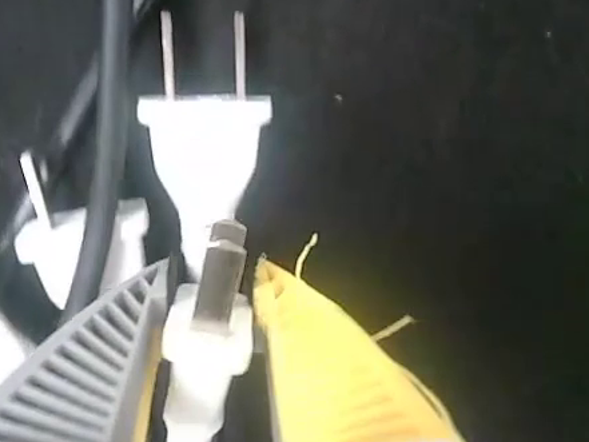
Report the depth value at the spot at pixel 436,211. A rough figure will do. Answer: Estimated at 121 millimeters.
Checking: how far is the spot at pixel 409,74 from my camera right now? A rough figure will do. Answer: Estimated at 113 millimeters.
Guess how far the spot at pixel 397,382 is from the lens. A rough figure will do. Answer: The camera is 95 millimeters from the spot at pixel 397,382.
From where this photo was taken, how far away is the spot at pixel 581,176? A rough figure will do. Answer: 121 millimeters, roughly.
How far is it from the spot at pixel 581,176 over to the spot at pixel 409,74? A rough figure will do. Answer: They're about 39 millimeters apart.
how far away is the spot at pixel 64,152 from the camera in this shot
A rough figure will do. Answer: Its depth is about 109 millimeters.
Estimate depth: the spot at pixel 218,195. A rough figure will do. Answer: Roughly 104 millimeters.
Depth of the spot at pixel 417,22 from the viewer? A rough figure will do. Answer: Looks like 111 millimeters.
